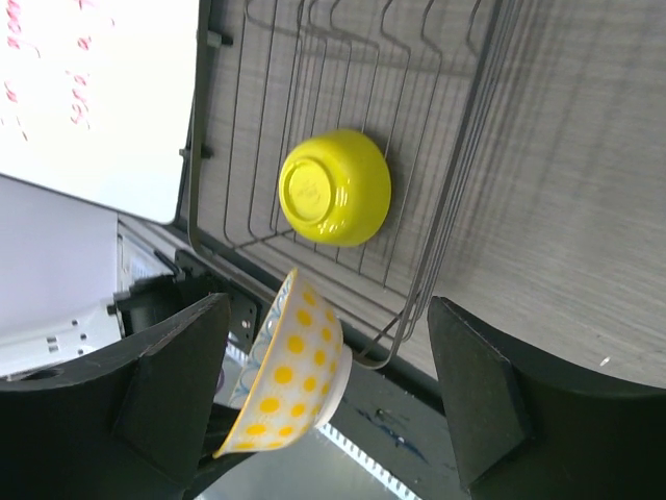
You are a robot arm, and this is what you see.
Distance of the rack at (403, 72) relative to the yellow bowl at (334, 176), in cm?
roughly 11.5 centimetres
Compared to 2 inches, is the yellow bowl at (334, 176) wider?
yes
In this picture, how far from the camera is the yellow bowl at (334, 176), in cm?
Looks like 34.0 centimetres.
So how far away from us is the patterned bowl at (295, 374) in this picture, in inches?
About 8.2 inches from the camera.
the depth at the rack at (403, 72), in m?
About 0.359 metres from the camera.
